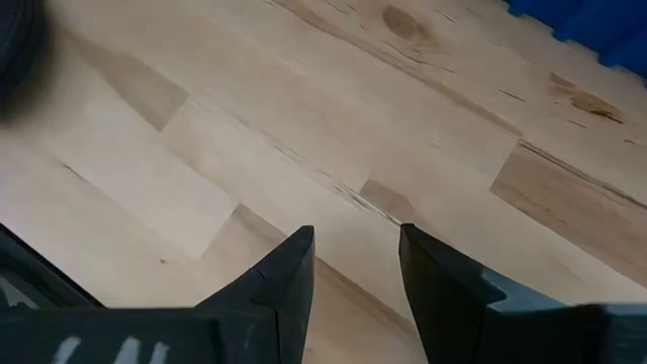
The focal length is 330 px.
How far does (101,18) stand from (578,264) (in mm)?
342

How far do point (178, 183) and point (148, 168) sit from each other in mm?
23

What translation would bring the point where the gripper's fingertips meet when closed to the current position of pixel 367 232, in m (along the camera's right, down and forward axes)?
(0.011, 0.011, 0.084)

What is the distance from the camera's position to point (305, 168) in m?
0.201

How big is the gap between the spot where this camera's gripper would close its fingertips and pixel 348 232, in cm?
8.5

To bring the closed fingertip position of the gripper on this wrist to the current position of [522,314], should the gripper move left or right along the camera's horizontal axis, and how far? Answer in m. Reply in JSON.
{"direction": "right", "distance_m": 0.019}

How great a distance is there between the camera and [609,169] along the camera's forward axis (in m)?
0.194

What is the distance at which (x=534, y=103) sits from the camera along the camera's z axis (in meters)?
0.202

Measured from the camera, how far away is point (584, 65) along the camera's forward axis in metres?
0.205

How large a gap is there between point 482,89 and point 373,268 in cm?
13.0

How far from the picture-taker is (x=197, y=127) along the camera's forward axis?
0.685 feet

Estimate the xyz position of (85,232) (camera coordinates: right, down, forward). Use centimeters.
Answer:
(-15.0, 3.1, 20.0)

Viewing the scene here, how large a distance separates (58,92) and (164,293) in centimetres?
15.3

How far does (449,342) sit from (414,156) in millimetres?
140

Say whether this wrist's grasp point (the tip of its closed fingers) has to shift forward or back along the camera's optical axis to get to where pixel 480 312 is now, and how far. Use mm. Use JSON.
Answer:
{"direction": "back", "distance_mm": 49}

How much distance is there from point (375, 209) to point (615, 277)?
139mm

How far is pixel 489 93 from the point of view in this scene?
205 millimetres

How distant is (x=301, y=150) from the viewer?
0.203 m

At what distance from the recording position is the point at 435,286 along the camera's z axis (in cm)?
7.9

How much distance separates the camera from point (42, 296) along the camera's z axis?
0.193 meters

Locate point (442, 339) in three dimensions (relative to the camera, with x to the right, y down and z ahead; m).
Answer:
(0.026, 0.036, 0.076)

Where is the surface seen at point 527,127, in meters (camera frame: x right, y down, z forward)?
(0.120, -0.033, 0.200)
